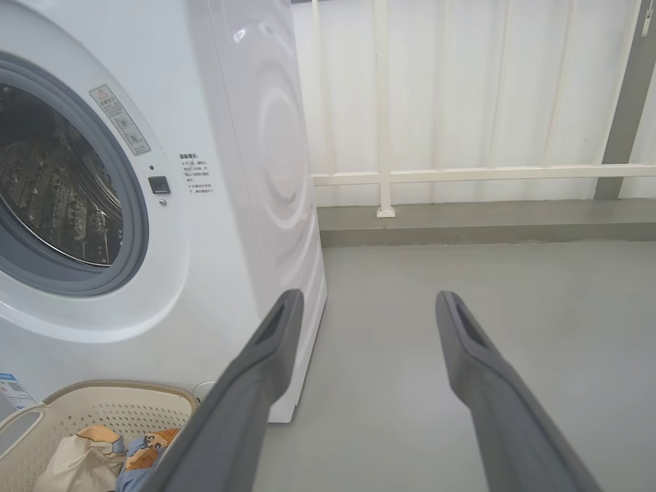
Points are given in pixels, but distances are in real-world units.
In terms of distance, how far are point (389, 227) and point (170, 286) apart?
88.7 cm

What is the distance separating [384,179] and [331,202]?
27.1cm

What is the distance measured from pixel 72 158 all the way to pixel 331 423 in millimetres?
784

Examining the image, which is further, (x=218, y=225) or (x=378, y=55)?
(x=378, y=55)

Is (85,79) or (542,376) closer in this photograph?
(85,79)

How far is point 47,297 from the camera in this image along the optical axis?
565 millimetres

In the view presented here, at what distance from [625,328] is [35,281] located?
119.8 centimetres

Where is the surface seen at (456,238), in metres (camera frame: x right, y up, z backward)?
(0.473, 0.030, -1.213)

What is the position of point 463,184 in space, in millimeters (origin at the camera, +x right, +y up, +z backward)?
(567, 260, -1384)

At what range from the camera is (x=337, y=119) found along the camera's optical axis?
4.298 feet

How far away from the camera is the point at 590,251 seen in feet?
3.48

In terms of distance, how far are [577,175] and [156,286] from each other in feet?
4.48

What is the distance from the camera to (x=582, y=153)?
3.802 ft

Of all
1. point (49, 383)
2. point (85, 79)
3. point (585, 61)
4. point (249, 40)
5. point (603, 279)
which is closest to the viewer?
point (85, 79)

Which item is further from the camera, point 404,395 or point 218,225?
point 404,395

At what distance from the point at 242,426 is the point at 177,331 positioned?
0.52 metres

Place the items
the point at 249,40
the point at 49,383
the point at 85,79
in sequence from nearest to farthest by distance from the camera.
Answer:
the point at 85,79 → the point at 249,40 → the point at 49,383

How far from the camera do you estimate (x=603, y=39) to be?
1.01 m

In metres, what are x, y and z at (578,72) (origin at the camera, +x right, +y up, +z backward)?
(0.828, 0.580, -1.063)

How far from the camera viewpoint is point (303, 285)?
720 millimetres

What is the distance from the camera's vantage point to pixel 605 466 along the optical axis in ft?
1.51

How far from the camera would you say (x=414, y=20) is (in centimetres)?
112.9

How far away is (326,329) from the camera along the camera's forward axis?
86.6 centimetres
